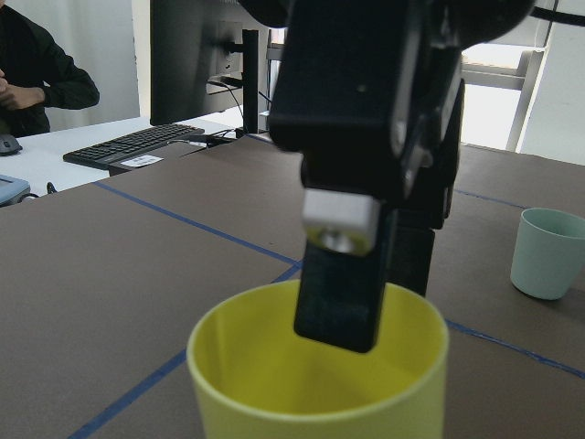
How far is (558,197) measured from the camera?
776 millimetres

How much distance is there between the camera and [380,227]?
107 millimetres

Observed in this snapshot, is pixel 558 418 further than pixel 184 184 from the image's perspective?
No

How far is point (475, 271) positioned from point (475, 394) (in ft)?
0.676

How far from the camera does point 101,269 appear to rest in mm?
464

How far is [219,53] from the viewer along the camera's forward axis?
99.9 centimetres

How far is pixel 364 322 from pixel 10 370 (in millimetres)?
336

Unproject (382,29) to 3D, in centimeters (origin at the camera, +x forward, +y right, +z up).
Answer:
(9.3, 2.0, 4.2)

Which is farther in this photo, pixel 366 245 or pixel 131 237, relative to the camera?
pixel 131 237

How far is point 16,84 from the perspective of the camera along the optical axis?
1.206 meters

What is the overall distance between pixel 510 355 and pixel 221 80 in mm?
886

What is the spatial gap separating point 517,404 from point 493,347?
2.59 inches

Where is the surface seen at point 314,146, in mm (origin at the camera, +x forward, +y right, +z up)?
(97, 5, 17)

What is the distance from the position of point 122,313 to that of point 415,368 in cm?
33.3

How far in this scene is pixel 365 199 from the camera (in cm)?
10.2

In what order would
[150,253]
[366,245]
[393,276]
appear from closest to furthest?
[366,245], [393,276], [150,253]

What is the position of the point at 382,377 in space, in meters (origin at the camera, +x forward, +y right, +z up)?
(0.148, 0.031, -0.054)

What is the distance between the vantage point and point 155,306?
0.413 m

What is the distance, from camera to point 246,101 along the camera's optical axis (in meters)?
1.067

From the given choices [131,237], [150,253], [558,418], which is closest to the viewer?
[558,418]

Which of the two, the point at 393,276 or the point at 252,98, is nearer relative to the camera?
the point at 393,276

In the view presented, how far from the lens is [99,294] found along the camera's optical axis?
0.424m

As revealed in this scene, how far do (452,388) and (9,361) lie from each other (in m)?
0.356
